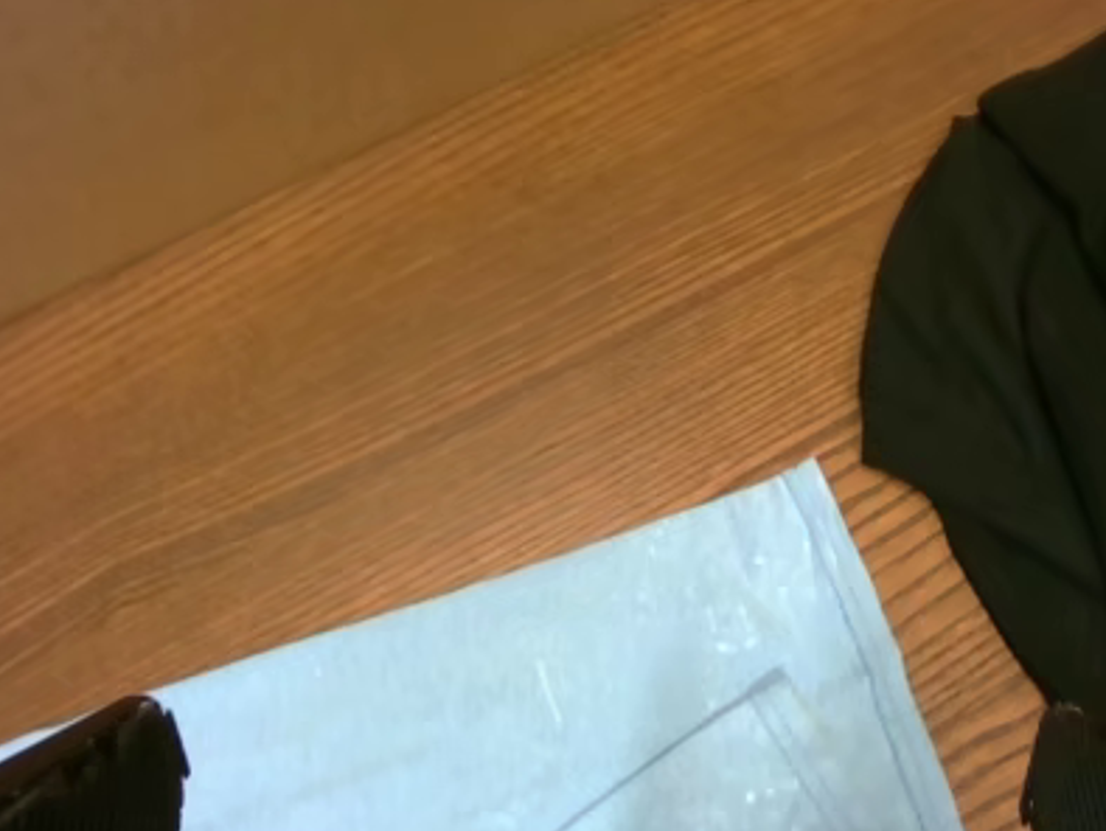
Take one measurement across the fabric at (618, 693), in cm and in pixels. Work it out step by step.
Physical span: about 29.1 cm
Edges: (155, 693), (908, 693)
Span in the image = 908 - 155 = 753 px
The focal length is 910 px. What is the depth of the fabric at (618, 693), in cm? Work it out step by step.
Distance from the camera = focal length * physical span / span in the image = 910 * 29.1 / 753 = 35.2 cm
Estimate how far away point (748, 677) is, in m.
0.340
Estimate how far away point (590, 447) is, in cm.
38.7
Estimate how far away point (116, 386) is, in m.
0.427
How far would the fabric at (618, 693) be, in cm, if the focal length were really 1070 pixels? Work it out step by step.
Distance from the camera = focal length * physical span / span in the image = 1070 * 29.1 / 753 = 41.4 cm
